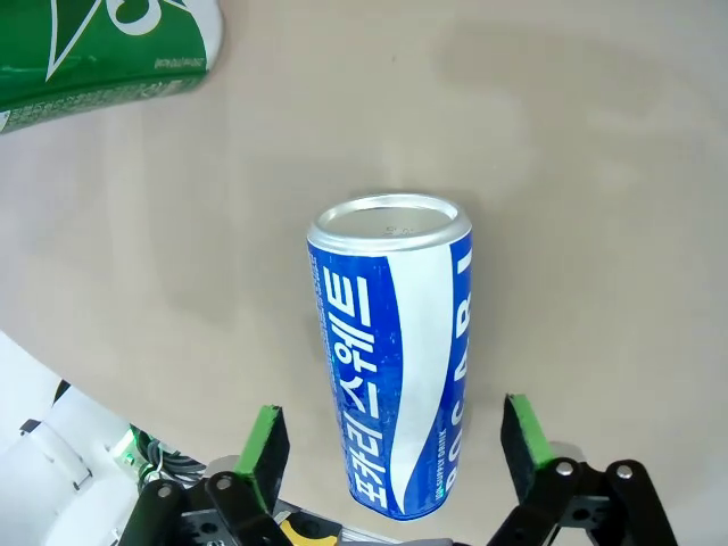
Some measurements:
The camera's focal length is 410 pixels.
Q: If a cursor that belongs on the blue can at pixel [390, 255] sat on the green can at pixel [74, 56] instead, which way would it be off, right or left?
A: left
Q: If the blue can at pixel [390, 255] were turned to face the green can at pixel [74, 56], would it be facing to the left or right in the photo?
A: left
